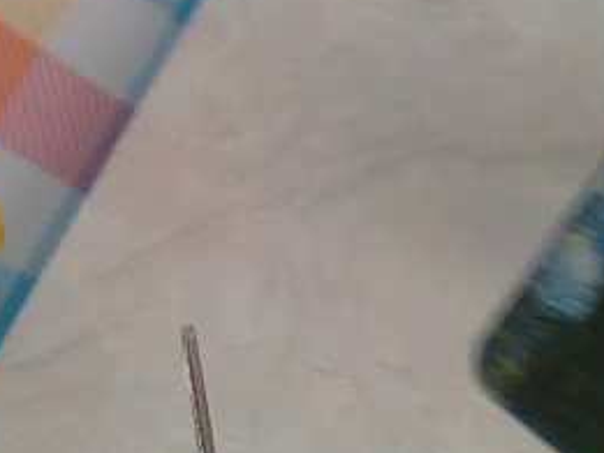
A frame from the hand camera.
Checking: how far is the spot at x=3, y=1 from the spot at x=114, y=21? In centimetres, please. 9.8 centimetres
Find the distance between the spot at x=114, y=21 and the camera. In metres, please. 0.771 metres
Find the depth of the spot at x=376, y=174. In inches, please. 18.9 inches
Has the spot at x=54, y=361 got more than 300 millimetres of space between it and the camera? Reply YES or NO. YES
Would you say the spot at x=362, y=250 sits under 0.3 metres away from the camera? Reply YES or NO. NO
